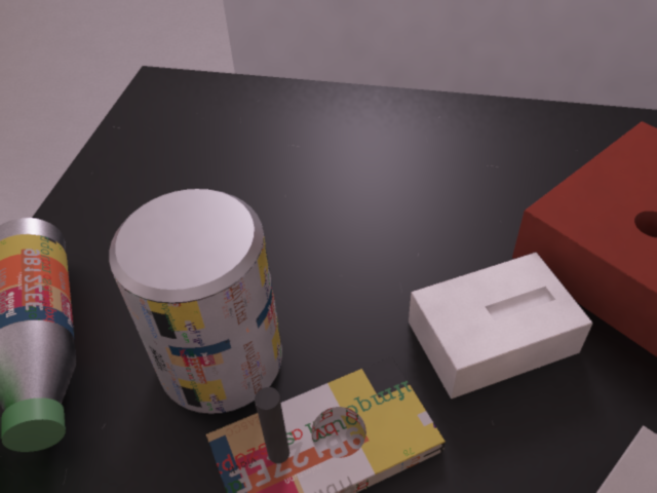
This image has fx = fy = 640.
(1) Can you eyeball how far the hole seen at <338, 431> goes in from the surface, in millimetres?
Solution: 10 millimeters
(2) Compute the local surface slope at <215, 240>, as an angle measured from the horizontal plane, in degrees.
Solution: 0°
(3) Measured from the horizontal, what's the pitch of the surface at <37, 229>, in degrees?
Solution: 35°
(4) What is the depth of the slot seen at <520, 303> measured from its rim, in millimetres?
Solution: 3 millimeters
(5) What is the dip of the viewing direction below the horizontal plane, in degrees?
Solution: 47°
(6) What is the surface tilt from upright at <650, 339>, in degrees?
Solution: 0°
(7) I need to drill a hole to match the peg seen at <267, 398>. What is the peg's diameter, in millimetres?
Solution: 11 millimeters
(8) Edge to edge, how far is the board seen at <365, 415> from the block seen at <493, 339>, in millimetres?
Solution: 20 millimeters
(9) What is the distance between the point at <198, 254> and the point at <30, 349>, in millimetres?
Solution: 122 millimeters
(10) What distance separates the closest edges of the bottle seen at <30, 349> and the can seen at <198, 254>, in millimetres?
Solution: 43 millimeters
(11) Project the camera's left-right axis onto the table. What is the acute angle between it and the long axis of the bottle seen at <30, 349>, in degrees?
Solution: 71°
